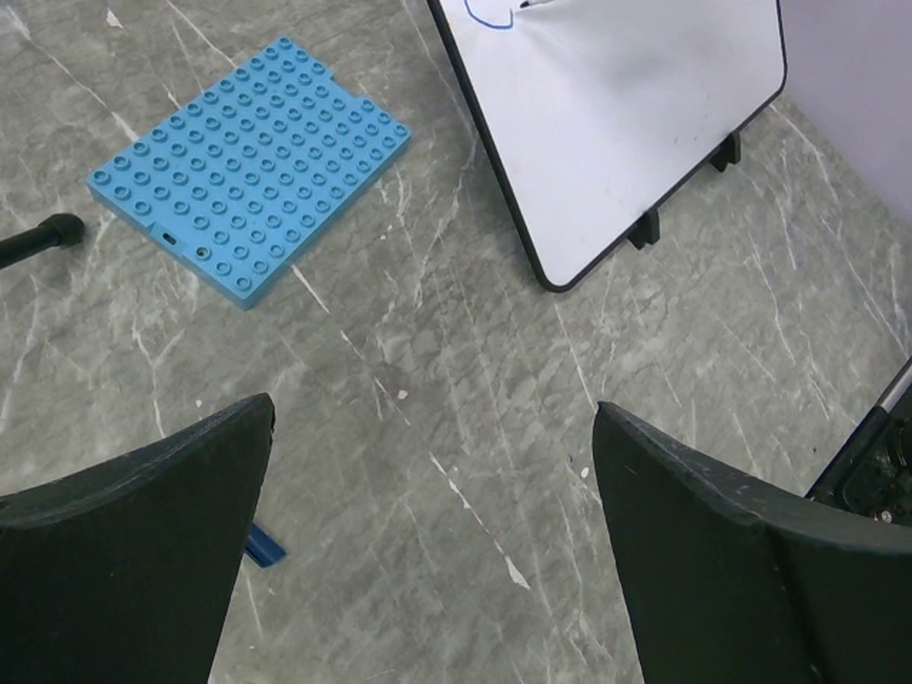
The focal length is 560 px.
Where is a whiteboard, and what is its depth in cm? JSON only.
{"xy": [600, 99], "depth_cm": 41.7}
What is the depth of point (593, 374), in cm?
43.0
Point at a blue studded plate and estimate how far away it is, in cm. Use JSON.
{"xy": [235, 181], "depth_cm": 37.8}
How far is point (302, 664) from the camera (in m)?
0.310
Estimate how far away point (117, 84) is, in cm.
39.8
